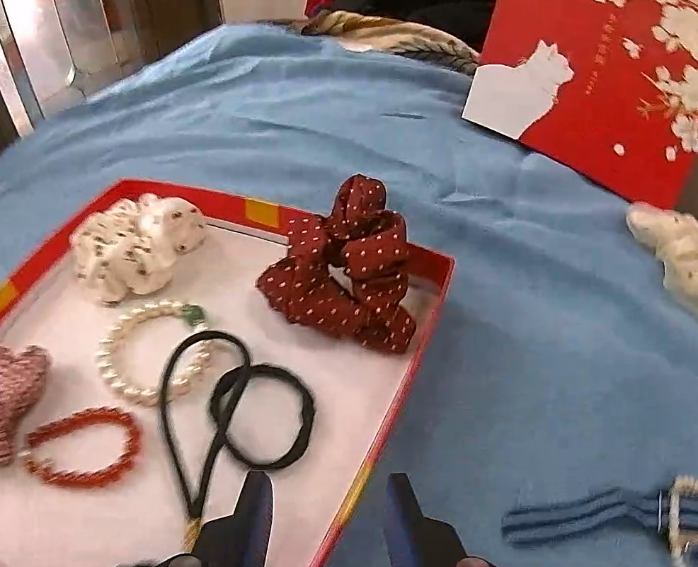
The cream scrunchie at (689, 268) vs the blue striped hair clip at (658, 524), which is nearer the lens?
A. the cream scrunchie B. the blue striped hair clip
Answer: B.
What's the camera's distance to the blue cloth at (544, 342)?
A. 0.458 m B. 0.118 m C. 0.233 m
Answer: C.
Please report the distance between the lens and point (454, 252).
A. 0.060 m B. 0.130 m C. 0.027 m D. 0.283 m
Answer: D.
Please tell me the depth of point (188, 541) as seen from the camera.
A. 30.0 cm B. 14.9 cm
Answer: B.
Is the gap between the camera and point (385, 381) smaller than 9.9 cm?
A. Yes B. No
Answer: B.
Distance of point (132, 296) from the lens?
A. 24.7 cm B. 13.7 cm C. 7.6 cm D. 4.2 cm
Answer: A.
